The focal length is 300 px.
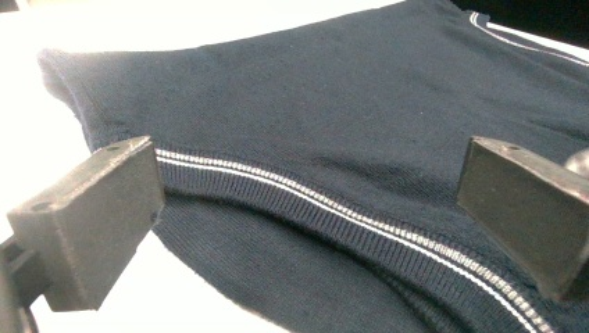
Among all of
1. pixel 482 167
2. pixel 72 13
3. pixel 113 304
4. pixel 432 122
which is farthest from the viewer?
pixel 72 13

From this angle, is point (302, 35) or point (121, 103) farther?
point (302, 35)

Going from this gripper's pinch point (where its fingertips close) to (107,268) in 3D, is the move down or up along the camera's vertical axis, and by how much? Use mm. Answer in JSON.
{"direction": "down", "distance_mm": 26}

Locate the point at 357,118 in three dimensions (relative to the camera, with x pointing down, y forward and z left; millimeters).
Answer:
(-36, 224, -47)

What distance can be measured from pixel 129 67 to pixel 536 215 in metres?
0.227

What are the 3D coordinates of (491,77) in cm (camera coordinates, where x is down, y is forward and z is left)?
(-9.4, 31.2, -20.5)

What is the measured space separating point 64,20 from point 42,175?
0.237 m

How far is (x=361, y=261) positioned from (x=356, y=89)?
0.165m

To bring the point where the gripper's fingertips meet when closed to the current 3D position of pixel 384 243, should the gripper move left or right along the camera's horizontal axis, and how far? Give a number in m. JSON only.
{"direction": "right", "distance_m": 0.036}

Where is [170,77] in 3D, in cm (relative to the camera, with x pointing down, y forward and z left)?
(-6.4, 21.3, 8.8)

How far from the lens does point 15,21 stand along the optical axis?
0.941 ft

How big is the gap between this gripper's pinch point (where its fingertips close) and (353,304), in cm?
6.7

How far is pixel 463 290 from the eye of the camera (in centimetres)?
11.1

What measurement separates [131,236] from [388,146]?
0.163 m

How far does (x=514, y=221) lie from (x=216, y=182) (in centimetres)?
12.4

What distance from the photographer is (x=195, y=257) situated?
13.1cm

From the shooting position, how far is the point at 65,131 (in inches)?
7.14

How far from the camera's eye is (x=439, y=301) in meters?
0.124

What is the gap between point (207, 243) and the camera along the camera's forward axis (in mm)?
137

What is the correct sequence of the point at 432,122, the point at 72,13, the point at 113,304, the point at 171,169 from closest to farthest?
1. the point at 113,304
2. the point at 171,169
3. the point at 432,122
4. the point at 72,13

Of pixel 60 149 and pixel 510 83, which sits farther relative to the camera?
pixel 510 83

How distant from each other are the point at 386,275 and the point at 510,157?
0.273 ft

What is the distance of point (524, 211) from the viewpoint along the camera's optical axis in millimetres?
63

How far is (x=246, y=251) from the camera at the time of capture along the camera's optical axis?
0.136 meters

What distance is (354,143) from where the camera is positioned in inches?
7.81

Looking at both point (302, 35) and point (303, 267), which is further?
point (302, 35)

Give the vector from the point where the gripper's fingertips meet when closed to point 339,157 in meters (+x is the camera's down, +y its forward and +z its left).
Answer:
(-0.001, 0.072, -0.022)
